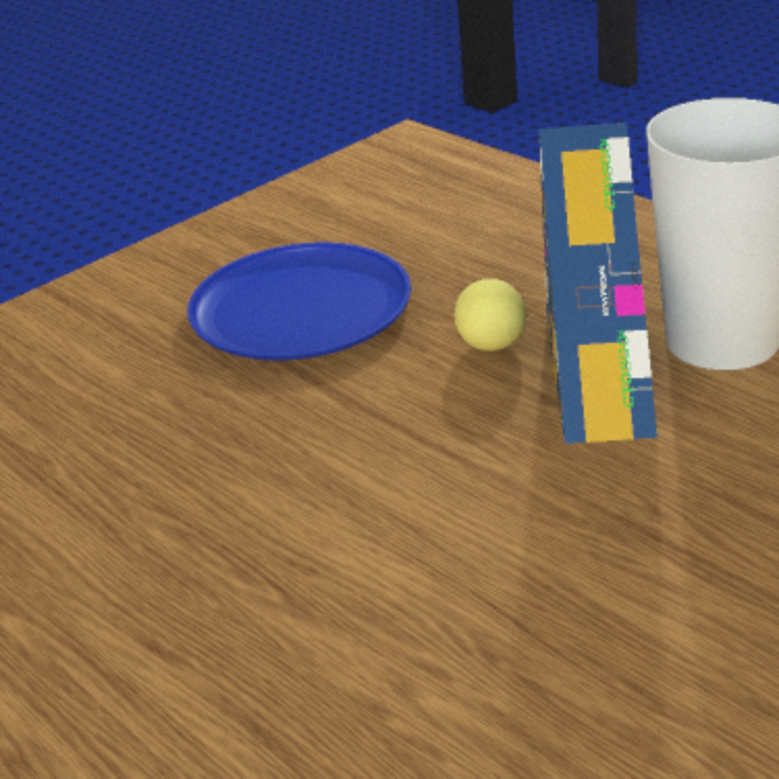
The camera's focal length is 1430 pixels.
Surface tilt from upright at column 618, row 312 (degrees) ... 44°
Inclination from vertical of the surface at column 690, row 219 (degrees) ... 5°
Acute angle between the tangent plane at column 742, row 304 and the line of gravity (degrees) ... 5°
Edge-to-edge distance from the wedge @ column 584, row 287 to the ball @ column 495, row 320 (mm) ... 13 mm
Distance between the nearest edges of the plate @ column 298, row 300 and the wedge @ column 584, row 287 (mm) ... 88 mm
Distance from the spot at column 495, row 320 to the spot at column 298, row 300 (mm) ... 155 mm
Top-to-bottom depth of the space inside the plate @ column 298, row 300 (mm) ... 8 mm
